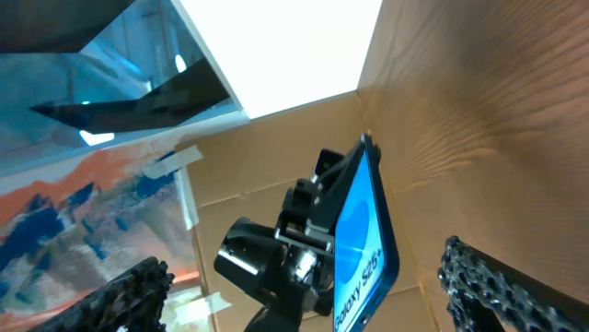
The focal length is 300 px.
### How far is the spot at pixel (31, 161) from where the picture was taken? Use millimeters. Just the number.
899

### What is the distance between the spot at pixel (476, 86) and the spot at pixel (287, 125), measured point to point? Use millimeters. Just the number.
594

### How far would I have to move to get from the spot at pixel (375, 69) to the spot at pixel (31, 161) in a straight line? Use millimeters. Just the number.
1033

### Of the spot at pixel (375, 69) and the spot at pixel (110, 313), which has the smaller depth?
spot at pixel (110, 313)

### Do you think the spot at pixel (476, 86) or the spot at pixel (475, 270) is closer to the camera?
spot at pixel (475, 270)

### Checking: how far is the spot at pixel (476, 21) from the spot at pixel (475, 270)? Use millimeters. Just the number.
364

